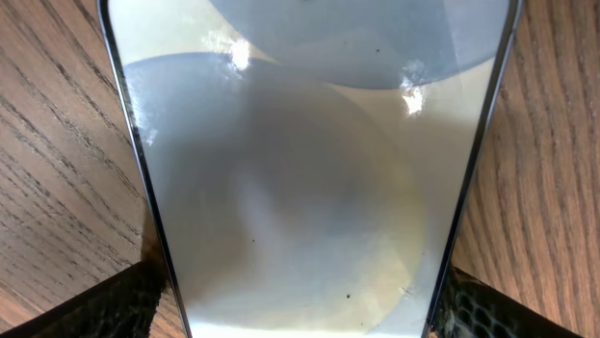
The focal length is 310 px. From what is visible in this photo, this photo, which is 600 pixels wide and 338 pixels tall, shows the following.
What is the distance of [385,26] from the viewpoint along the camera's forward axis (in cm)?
6.3

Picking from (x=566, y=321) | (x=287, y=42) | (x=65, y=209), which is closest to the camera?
(x=287, y=42)

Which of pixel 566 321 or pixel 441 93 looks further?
pixel 566 321

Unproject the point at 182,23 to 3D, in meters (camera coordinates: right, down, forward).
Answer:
(-0.024, -0.029, 0.063)

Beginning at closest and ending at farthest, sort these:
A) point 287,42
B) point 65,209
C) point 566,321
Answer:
point 287,42 → point 65,209 → point 566,321

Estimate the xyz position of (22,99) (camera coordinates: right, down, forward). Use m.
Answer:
(-0.065, -0.016, 0.073)

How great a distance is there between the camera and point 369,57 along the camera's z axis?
66 mm

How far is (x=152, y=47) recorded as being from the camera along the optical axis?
0.065 meters

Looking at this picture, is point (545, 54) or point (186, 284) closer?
point (545, 54)

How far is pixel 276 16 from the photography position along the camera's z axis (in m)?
0.063

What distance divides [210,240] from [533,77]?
90 mm

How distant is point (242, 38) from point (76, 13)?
0.036 m

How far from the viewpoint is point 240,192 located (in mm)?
81

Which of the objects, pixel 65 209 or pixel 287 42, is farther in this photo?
pixel 65 209

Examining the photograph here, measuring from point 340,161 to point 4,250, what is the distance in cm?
10.3

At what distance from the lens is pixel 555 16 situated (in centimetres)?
6.5

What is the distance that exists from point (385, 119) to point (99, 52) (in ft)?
0.216

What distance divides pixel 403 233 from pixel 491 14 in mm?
55

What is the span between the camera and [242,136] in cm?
7.4

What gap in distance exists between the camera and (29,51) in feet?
0.224

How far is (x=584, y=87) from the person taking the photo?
0.241ft

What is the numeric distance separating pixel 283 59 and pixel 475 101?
4.4cm

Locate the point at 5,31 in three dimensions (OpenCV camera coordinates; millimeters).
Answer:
(-63, -30, 66)
